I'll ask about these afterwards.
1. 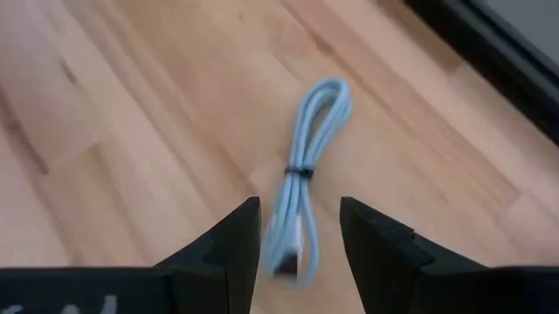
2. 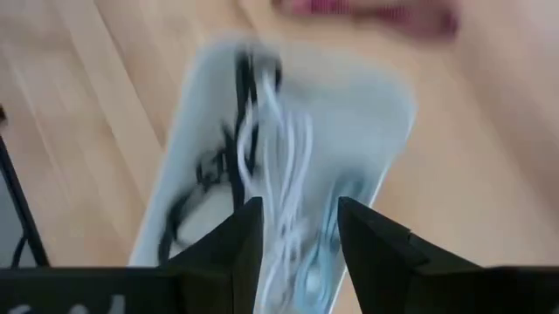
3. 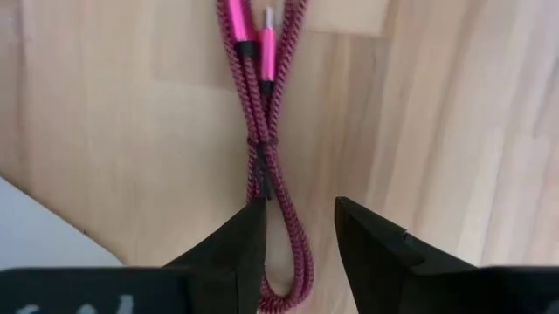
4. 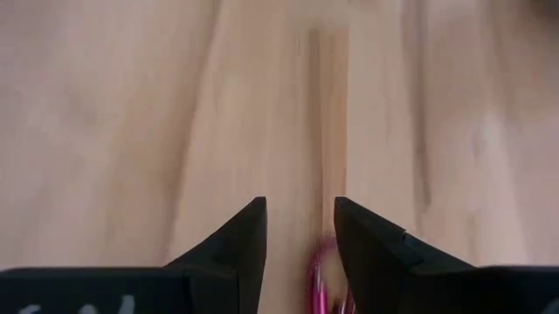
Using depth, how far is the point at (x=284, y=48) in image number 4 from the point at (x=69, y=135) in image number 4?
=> About 143 millimeters, straight-line.
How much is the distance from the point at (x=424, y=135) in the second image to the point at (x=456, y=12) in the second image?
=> Around 96 millimeters, point to point.
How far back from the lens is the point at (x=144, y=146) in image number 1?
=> Looks like 160 millimeters.
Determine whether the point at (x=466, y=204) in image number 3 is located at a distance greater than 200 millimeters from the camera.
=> No.
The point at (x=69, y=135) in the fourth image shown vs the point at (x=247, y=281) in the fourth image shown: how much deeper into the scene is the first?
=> About 92 millimeters.
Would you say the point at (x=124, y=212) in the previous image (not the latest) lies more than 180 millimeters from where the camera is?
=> No.
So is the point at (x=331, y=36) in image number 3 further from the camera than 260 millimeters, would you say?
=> No.
